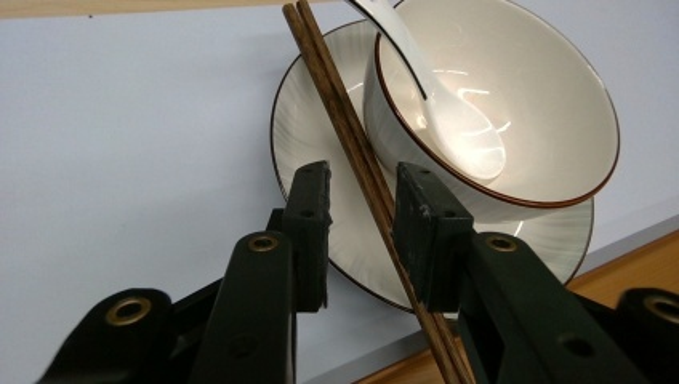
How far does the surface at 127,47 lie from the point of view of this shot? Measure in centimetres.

19.7 centimetres

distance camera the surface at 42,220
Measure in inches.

6.0 inches

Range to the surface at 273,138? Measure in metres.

0.161 metres

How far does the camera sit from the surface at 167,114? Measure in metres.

0.186 metres

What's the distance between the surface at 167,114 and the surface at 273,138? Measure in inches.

2.7 inches

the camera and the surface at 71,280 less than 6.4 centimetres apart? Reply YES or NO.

NO

